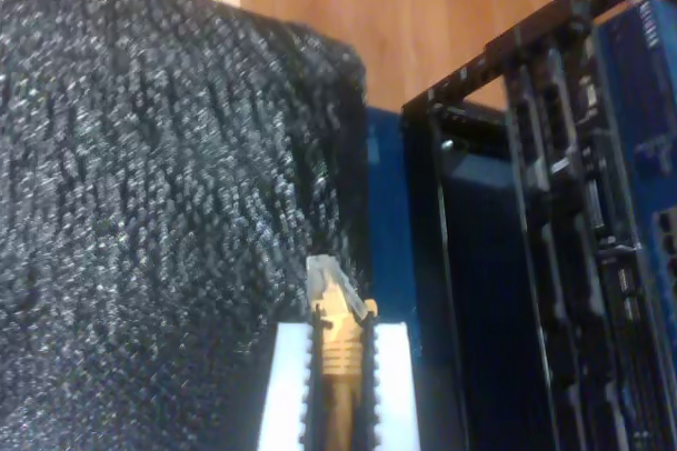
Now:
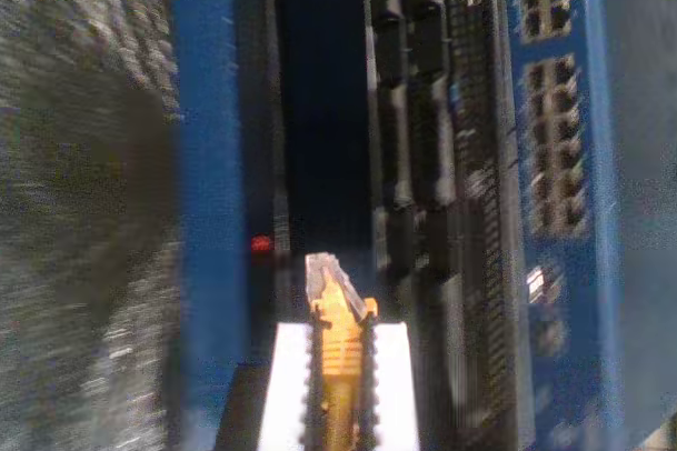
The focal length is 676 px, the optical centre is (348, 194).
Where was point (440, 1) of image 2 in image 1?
[604, 312]
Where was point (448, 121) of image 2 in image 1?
[623, 422]
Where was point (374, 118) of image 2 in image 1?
[554, 412]
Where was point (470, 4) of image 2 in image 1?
[631, 317]
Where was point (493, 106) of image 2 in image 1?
[663, 410]
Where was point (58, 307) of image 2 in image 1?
out of view
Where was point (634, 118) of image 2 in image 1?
out of view
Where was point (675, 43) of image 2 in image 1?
out of view
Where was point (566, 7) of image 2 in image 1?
out of view
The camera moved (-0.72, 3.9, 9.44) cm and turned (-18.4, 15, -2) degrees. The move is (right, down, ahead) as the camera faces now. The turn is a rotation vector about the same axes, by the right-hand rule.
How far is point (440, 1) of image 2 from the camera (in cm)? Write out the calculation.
Same point in image 1: (604, 312)
Lens distortion: small
Without the rotation = (604, 312) rotated by (18.4, -15, 2) degrees = (414, 97)
Parallax in y = 97 − 1 = 96 px
Pixels from centre = 97 − 194 = -97 px
Depth = (focal length × move down − pixels from centre × move ahead) ÷ parallax = (676 × 3.9 − (-97) × 9.44) ÷ 96 = (2636.4 − (-915.68)) ÷ 96 = 3552.08 ÷ 96 = 37.0 cm
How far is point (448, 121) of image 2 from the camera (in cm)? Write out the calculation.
Same point in image 1: (623, 422)
Lens distortion: small
Without the rotation = (623, 422) rotated by (18.4, -15, 2) degrees = (419, 194)
Parallax in y = 194 − 121 = 73 px
Pixels from centre = 194 − 194 = 0 px
Depth = (focal length × move down − pixels from centre × move ahead) ÷ parallax = (676 × 3.9 − 0 × 9.44) ÷ 73 = (2636.4 − 0) ÷ 73 = 2636.4 ÷ 73 = 36.1 cm
